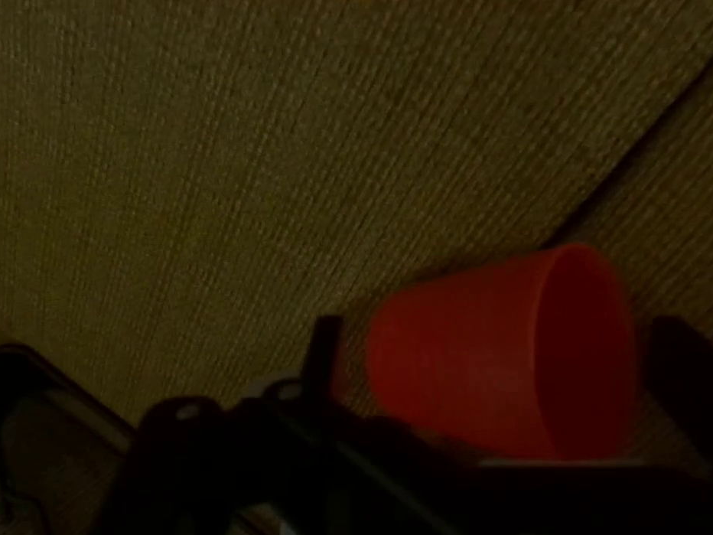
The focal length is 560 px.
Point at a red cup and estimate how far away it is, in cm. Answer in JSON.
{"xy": [503, 362], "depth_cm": 16.8}
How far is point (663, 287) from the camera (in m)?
0.20
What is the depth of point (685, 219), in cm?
18.9
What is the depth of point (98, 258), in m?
0.30
